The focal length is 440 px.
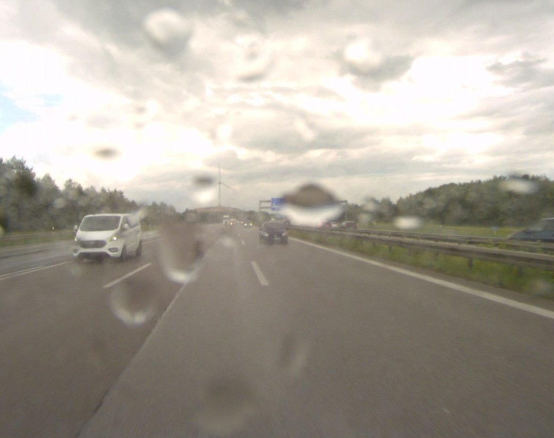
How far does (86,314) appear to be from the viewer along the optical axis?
7.61 meters

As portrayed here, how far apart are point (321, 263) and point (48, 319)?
33.2 ft

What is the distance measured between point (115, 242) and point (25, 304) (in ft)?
25.3

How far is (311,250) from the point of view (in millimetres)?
22009

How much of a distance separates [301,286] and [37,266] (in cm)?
1170

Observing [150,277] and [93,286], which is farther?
[150,277]

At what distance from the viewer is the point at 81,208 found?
72269 mm

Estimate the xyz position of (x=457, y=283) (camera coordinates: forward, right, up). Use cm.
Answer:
(1086, 413, -153)

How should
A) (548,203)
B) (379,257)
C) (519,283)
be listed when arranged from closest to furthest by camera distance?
(519,283), (379,257), (548,203)

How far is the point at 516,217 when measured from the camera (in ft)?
280

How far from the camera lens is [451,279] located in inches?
459

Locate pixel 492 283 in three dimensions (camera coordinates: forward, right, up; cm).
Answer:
(1040, 469, -144)

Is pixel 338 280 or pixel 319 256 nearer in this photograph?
pixel 338 280

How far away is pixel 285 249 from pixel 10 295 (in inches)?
575

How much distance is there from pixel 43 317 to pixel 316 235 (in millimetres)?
26155

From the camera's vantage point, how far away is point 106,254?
52.5ft

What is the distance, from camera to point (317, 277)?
11.8 meters

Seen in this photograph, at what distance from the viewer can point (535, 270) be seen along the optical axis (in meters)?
9.37

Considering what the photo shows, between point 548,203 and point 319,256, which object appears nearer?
point 319,256

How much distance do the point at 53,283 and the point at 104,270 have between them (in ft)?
9.56

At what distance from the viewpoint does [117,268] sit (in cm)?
1532

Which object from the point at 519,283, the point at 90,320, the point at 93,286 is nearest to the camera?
the point at 90,320

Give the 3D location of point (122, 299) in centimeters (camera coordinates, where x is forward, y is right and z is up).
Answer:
(915, -342, -175)
